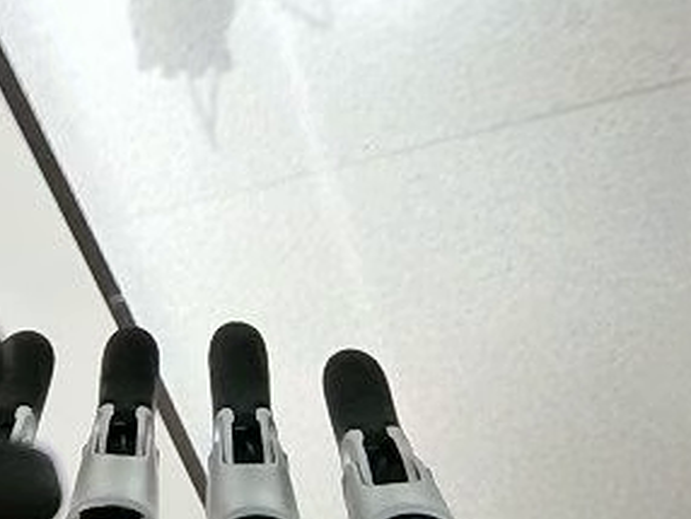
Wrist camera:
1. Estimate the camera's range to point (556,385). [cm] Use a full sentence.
The distance between the lens and point (556,385) is 89.5 cm.
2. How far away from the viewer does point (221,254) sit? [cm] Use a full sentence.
In camera coordinates, point (221,254) has a depth of 77.1 cm.
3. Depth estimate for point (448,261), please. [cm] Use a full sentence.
Point (448,261) lies at roughly 81.0 cm from the camera.
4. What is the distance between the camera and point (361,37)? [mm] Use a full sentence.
From the lens, point (361,37) is about 673 mm away.
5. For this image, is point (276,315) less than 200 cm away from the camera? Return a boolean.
true
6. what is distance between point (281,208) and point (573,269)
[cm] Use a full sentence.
In the real scene, point (281,208) and point (573,269) are separated by 28.8 cm, point to point.
